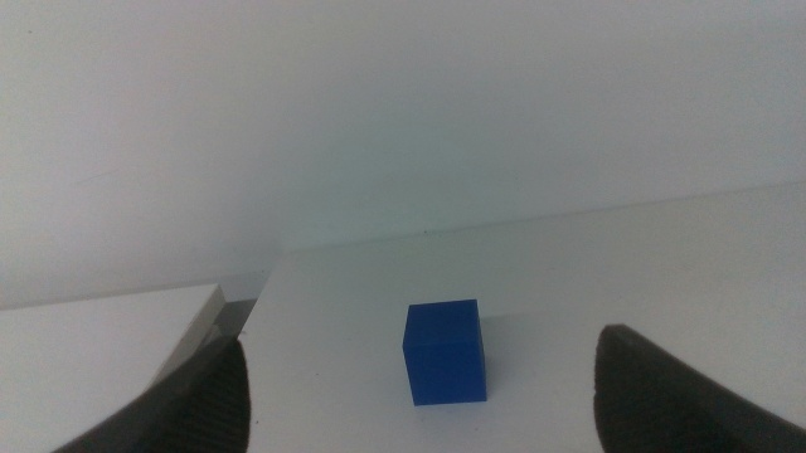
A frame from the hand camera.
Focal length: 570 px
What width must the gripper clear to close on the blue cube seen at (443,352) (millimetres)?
52

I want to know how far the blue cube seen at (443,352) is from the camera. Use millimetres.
372

